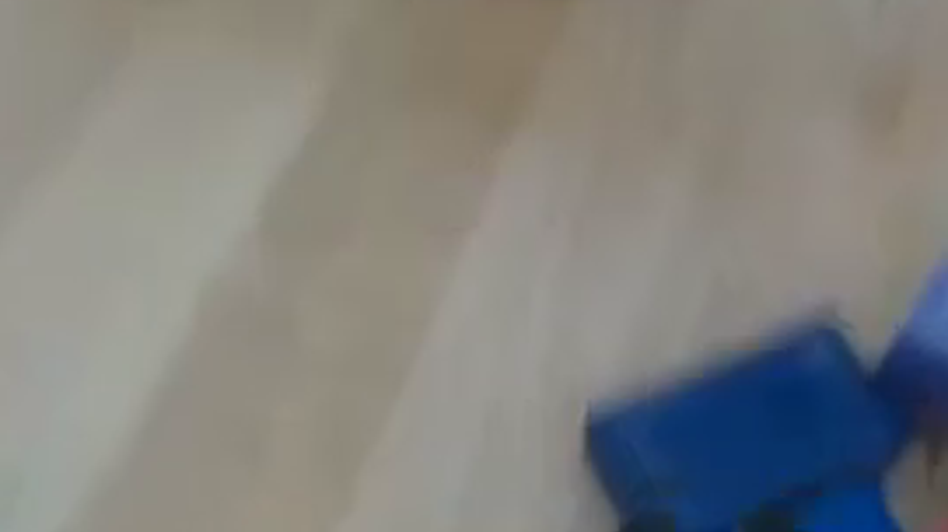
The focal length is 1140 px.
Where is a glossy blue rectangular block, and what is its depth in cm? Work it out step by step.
Pixel: (757, 432)
Edges: (613, 496), (868, 390)
Apparent span = sqrt((868 - 613)^2 + (496 - 390)^2) = 276 px
Physical span ≈ 6.1 cm
Distance from the camera = focal length * physical span / apparent span = 1140 * 6.1 / 276 = 25.2 cm
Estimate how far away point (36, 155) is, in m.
0.268
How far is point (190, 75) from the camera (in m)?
0.286
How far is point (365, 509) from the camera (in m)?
0.238
